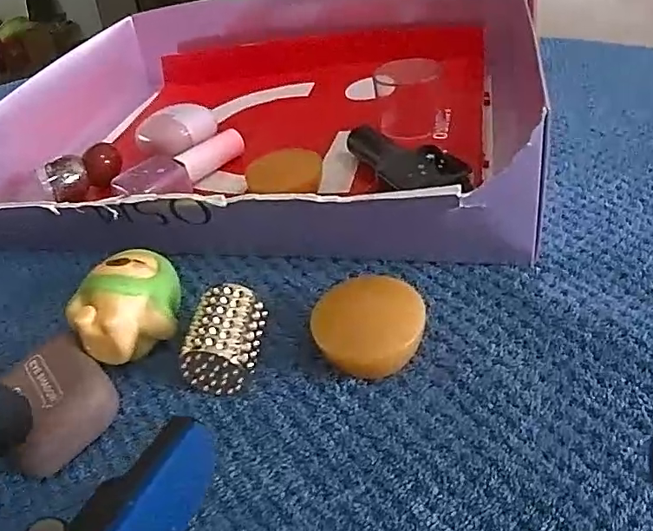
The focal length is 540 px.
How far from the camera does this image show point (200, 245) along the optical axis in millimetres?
230

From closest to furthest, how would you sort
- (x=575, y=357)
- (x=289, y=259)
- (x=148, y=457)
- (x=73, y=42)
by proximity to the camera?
1. (x=148, y=457)
2. (x=575, y=357)
3. (x=289, y=259)
4. (x=73, y=42)

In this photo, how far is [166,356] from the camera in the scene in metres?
0.194

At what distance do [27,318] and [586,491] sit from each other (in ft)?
0.796

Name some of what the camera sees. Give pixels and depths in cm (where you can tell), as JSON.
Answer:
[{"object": "clear cylinder", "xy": [409, 101]}, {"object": "gold studded cylinder", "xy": [223, 339], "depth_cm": 16.7}, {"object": "purple box", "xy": [256, 231], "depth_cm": 21.3}, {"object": "amber puck", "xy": [368, 326], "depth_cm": 16.8}, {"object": "grey-brown eye shadow case", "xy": [74, 404], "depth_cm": 16.1}]

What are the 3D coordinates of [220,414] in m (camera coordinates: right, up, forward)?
(-0.036, -0.049, 0.171)

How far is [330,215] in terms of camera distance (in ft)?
0.640

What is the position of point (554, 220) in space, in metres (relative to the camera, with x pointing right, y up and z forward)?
(0.099, 0.020, 0.217)

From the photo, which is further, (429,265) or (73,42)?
(73,42)

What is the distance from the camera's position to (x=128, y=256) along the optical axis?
0.642 feet

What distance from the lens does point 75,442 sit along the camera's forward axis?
0.159 meters

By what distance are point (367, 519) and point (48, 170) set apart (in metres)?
0.256

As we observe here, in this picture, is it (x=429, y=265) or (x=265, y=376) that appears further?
(x=429, y=265)

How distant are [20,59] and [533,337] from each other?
482.1 centimetres

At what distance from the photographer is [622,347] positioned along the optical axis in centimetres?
15.9

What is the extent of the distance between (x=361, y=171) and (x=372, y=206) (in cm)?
8.5

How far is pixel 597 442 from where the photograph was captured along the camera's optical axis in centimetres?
13.6

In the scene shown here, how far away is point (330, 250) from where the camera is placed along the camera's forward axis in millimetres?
216
